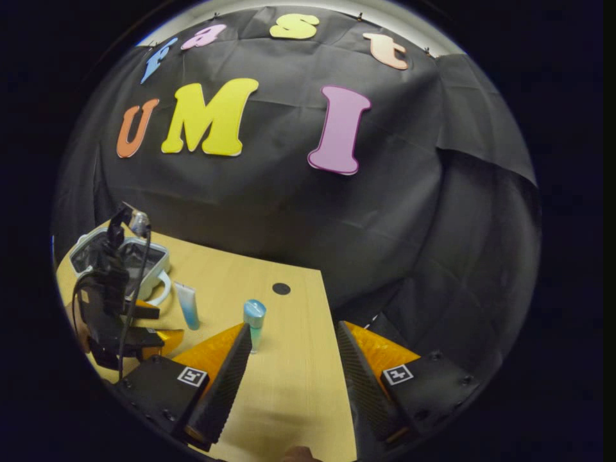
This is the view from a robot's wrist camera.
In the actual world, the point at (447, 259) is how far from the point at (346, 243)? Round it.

~0.41 m

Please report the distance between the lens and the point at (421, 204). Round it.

~0.75 m

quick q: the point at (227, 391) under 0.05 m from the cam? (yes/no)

no

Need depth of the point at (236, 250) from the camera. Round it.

~0.75 m

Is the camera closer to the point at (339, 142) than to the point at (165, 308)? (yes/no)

no

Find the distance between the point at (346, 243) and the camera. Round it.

~0.77 m

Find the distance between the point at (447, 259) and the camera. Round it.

~0.68 m

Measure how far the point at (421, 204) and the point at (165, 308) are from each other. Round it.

~0.94 m

